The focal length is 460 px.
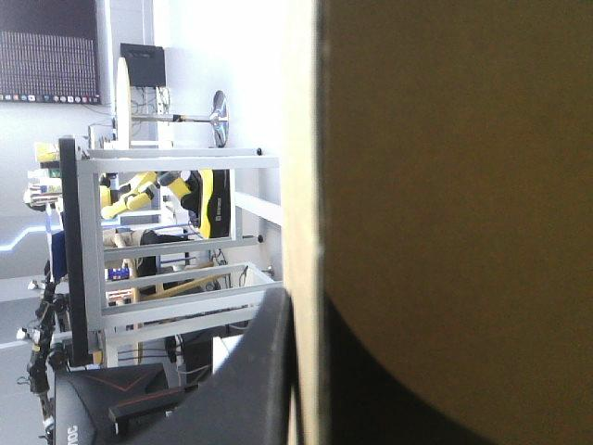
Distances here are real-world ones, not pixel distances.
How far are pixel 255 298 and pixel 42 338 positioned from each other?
899 millimetres

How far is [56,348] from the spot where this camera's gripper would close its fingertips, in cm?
218.0

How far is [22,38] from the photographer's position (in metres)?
4.047

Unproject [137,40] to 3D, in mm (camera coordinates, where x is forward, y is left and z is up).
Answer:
(4539, 1525, 1568)

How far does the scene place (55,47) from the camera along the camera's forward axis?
13.727 ft

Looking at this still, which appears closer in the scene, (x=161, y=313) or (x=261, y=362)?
(x=261, y=362)

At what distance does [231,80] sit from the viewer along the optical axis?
344.6cm

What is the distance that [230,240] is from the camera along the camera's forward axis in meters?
3.340

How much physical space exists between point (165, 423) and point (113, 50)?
489.5 cm

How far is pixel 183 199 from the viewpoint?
375.4 centimetres

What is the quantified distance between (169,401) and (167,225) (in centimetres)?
254.2

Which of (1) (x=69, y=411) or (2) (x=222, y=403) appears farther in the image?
(1) (x=69, y=411)

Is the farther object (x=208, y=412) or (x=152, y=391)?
(x=152, y=391)

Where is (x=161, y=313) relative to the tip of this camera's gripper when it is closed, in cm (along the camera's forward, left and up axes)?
(177.9, 54.3, -44.0)

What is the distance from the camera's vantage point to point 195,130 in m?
4.276

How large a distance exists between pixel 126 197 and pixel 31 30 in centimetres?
189.3

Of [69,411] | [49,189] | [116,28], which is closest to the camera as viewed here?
[69,411]

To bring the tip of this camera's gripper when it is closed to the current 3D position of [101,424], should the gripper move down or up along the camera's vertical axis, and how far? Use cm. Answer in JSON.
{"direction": "down", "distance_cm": 69.5}

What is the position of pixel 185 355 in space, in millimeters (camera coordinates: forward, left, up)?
(2122, 493, -719)

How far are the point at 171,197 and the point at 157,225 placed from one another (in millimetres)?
283

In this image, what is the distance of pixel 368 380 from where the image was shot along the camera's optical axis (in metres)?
0.074

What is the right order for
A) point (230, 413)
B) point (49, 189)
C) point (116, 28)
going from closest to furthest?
point (230, 413), point (49, 189), point (116, 28)

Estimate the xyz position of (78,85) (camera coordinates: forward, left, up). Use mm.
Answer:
(4335, 2010, 1069)

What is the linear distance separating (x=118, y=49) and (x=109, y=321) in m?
3.387

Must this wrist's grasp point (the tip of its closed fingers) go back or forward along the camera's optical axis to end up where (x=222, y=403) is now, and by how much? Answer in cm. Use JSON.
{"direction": "back", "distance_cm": 5.2}

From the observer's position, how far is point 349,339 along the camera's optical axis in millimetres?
88

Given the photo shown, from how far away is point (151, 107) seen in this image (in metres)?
4.582
